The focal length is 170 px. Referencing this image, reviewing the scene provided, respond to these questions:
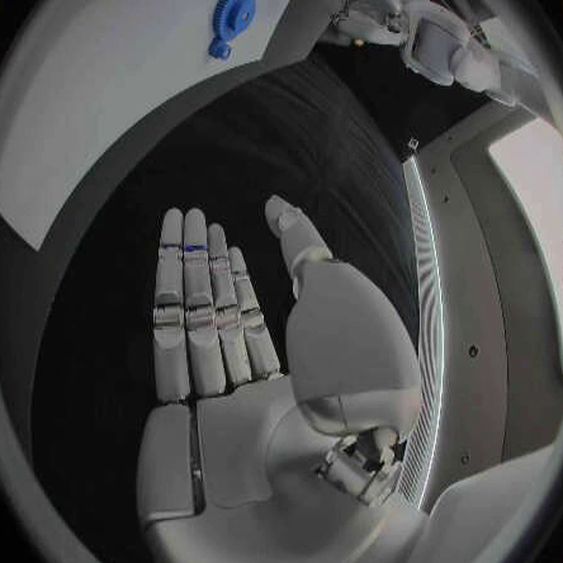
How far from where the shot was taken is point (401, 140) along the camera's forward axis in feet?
5.892

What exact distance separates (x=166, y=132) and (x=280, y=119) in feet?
3.434

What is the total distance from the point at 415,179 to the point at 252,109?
7.047 feet

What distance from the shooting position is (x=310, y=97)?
1.153 metres

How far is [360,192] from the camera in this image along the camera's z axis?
3.849 ft

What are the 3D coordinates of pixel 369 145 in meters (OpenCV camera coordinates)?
(0.940, -1.167, 1.468)

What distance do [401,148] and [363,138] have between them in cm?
111.1

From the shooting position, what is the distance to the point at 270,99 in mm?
933

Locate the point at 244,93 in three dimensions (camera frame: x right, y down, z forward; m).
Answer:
(-0.244, -0.973, 0.836)

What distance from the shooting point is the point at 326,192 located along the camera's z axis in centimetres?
98.7

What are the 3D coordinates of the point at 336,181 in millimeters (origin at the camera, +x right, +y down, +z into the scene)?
(375, -543, 1058)

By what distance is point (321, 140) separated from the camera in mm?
1081

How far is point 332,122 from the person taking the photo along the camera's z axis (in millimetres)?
1216

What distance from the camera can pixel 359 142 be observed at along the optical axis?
53.74 inches

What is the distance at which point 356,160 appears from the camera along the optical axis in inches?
49.52

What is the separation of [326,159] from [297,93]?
0.588m
